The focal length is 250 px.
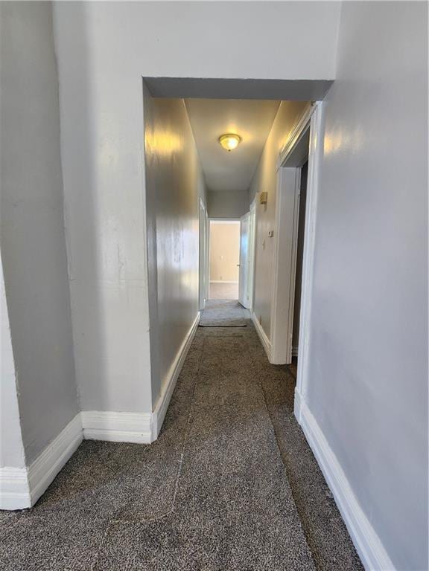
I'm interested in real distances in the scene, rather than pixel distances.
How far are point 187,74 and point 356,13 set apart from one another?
0.74 meters

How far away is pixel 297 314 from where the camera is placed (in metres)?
2.61

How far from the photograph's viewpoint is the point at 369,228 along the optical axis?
90 cm

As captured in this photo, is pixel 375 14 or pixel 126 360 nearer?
pixel 375 14

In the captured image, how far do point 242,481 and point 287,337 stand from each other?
1.43 meters

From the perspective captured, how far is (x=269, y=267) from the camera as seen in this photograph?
2717mm

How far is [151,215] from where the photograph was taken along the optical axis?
1.37m

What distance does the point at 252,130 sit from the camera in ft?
9.19

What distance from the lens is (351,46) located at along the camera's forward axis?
3.42 ft

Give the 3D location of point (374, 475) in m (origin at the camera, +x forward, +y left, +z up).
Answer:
(0.85, -0.55, -0.65)

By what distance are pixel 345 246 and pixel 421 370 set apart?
582 mm

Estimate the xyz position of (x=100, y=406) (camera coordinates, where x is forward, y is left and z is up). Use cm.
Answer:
(143, 66, -70)

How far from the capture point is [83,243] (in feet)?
4.27

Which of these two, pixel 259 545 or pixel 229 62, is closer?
pixel 259 545

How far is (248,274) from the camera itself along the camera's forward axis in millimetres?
4859

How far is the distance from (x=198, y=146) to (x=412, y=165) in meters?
3.19

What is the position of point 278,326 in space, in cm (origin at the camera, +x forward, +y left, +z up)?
(238, -62, -40)

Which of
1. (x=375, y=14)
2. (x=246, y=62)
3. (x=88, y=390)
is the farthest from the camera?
(x=88, y=390)

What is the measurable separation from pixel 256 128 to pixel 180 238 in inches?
61.6

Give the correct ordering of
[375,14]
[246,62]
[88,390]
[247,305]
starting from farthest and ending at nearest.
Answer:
[247,305]
[88,390]
[246,62]
[375,14]

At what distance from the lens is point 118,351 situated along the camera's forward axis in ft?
4.54

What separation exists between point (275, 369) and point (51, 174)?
2212 millimetres

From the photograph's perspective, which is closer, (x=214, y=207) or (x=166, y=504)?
(x=166, y=504)
